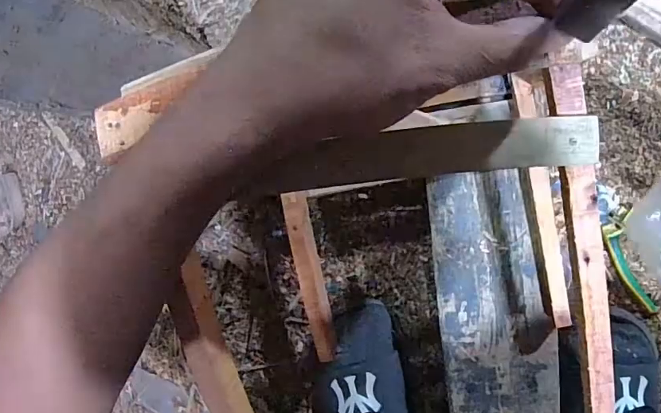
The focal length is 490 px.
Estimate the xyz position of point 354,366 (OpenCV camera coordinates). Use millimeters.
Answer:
(21, 170, 508)

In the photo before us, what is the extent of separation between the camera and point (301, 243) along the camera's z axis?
0.442m

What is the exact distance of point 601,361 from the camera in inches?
8.35

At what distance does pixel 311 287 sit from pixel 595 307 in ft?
0.900

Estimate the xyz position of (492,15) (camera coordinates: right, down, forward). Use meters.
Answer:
(0.061, -0.081, 0.184)

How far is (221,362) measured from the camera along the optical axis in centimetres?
26.3

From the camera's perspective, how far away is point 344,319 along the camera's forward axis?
1.782ft

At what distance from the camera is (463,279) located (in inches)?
17.24

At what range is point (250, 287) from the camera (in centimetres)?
57.3

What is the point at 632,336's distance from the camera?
1.403ft

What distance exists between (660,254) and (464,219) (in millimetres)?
222

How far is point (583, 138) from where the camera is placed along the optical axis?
0.187m

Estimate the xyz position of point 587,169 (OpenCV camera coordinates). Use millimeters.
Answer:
(113, -19, 197)

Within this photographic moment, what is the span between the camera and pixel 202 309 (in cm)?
26.3
